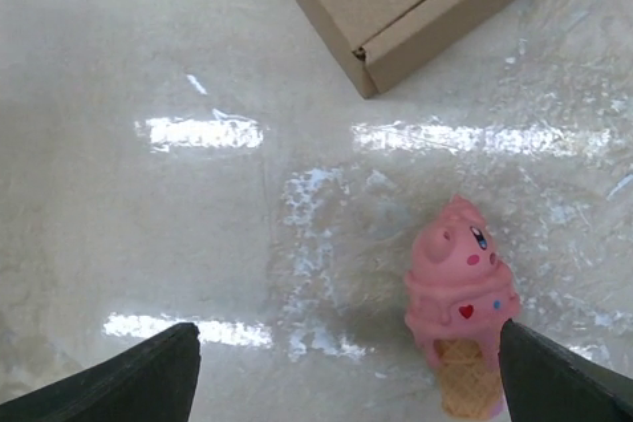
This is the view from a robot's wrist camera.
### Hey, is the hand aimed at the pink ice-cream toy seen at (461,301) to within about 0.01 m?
No.

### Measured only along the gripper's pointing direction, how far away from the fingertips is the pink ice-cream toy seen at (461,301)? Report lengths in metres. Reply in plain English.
0.013 m or so.

